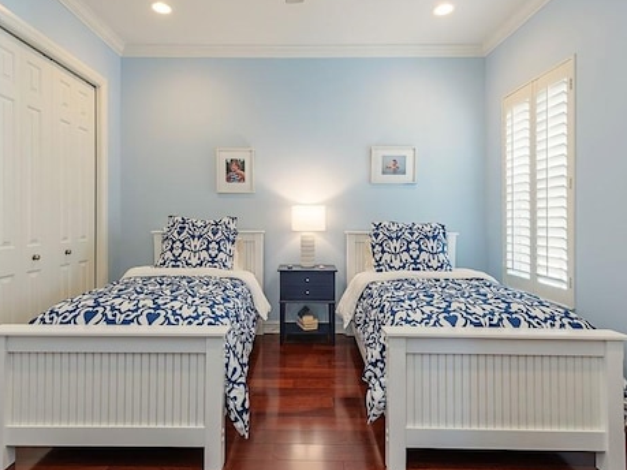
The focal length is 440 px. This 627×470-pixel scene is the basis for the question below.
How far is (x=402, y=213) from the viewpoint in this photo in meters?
4.29

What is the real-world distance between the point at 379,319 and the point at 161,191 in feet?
8.57

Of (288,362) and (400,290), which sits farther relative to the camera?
(288,362)

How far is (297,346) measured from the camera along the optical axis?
152 inches

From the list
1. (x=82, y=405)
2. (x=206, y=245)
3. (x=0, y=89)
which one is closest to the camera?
(x=82, y=405)

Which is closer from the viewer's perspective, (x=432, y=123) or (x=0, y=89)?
(x=0, y=89)

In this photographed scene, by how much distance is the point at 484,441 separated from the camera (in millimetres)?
1962

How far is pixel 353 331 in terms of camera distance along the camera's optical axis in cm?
420

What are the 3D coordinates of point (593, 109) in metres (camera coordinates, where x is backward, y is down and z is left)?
(-2.72, -0.77, -1.72)

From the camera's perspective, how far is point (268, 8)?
337cm

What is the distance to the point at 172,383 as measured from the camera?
1.92m

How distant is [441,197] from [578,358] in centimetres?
252

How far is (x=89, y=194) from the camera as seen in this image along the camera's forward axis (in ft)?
12.2

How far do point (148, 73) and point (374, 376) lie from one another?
3.57 metres

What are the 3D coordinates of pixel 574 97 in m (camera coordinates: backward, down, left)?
(-2.90, -0.90, -1.70)

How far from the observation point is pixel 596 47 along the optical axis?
2683 mm

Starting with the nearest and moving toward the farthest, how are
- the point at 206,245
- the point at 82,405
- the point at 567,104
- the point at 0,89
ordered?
the point at 82,405 < the point at 0,89 < the point at 567,104 < the point at 206,245

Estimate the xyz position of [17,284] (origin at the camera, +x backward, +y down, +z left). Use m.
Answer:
(-2.72, 0.31, 1.87)

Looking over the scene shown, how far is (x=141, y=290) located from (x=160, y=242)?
155 cm

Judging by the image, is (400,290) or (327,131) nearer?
(400,290)

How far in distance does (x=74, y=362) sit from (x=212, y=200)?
251 cm

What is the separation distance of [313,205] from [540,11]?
2.37m

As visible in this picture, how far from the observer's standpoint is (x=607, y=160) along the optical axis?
2.62 m
